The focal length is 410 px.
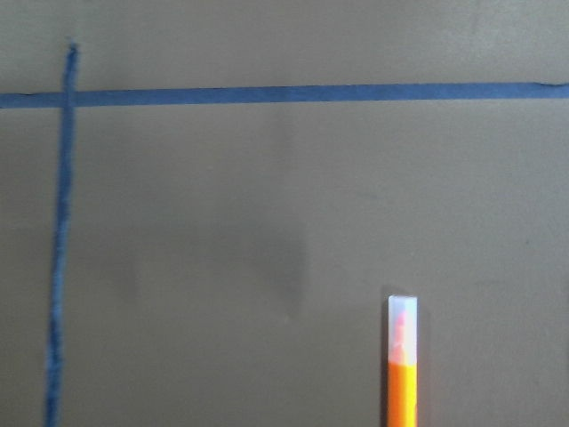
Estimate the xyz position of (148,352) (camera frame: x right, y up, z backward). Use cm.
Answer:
(-8.2, -8.3, -25.1)

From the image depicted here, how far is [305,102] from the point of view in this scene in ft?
0.84

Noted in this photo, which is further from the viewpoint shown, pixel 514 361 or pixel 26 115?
pixel 26 115

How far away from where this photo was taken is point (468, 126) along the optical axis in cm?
25.1

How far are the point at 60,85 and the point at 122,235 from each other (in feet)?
0.35

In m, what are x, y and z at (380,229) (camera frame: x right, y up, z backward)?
(0.058, -0.008, -0.249)

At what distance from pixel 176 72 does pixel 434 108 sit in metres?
0.16

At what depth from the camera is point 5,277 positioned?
25.8cm

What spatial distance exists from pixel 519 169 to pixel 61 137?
0.931 feet

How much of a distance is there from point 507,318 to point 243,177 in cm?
17.8

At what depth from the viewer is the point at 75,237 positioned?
25.8cm

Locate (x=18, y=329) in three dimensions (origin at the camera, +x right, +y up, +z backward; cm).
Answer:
(-16.5, -7.1, -25.5)

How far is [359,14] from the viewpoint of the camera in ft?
0.85

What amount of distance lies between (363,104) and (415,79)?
0.117 feet

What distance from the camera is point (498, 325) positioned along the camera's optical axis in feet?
0.79

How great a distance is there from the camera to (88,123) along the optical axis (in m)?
0.26

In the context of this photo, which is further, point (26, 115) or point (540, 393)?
point (26, 115)

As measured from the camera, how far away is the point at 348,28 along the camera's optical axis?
25.8 centimetres

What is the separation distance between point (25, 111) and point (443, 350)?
299 mm

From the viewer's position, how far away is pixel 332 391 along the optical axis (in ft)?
0.80
